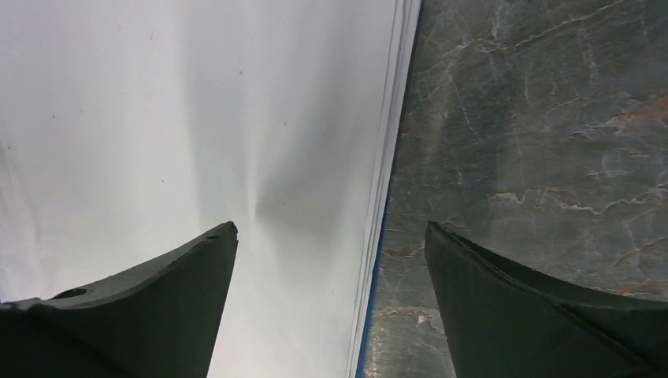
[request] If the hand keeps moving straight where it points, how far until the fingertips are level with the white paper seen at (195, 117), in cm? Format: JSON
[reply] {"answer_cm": 4.8}
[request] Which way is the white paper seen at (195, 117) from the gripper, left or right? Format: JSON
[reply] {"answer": "left"}
